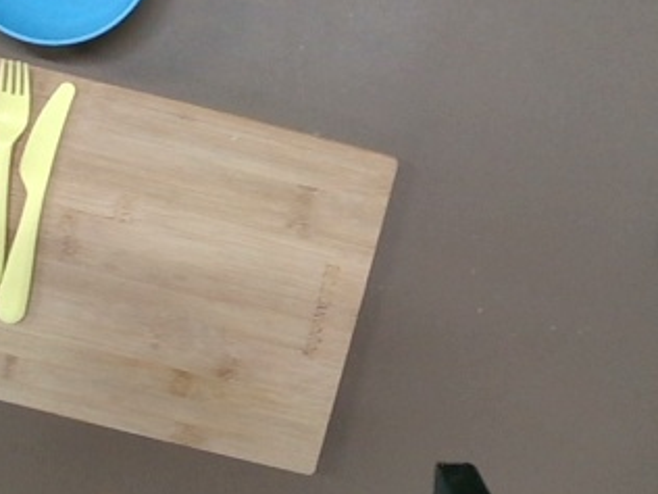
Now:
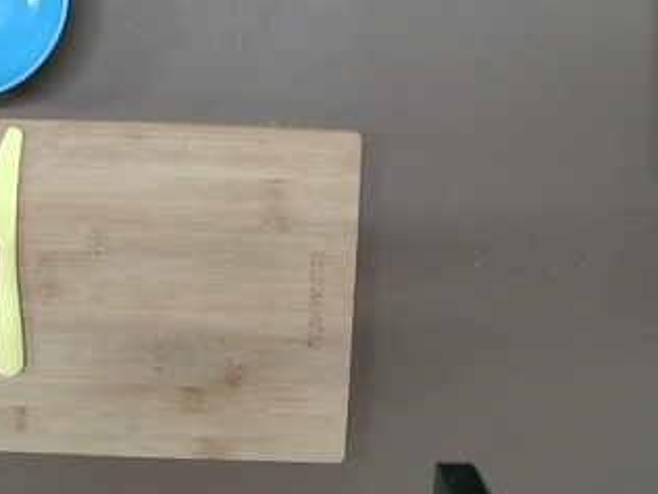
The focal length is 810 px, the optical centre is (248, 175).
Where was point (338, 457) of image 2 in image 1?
[308, 469]
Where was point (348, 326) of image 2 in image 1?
[346, 342]
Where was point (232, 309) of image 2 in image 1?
[238, 302]
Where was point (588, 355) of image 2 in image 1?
[567, 419]
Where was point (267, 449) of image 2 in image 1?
[242, 446]
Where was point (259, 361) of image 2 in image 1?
[253, 358]
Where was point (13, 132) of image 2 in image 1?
[67, 87]
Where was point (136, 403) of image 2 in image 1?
[125, 375]
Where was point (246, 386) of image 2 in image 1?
[235, 380]
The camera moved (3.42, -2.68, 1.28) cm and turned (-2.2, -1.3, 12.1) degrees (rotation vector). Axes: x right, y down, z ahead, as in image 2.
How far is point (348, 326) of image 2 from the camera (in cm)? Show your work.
Same point in image 1: (346, 342)
Lens distortion: small
With the camera's turn undone = (346, 342) rotated by (2.2, 1.3, -12.1) degrees = (393, 285)
Parallax in x = 393 - 348 = 45 px
Pixels from centre = 393 - 248 = 145 px
Depth = (focal length * move right - pixels from centre * move ahead) / parallax = (810 * 3.42 - 145 * 1.28) / 45 = (2770.2 - 185.6) / 45 = 2584.6 / 45 = 57.4 cm
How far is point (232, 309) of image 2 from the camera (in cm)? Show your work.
Same point in image 1: (238, 302)
Lens distortion: small
With the camera's turn undone = (238, 302) rotated by (2.2, 1.3, -12.1) degrees = (280, 268)
Parallax in x = 280 - 232 = 48 px
Pixels from centre = 280 - 248 = 32 px
Depth = (focal length * move right - pixels from centre * move ahead) / parallax = (810 * 3.42 - 32 * 1.28) / 48 = (2770.2 - 40.96) / 48 = 2729.24 / 48 = 56.9 cm
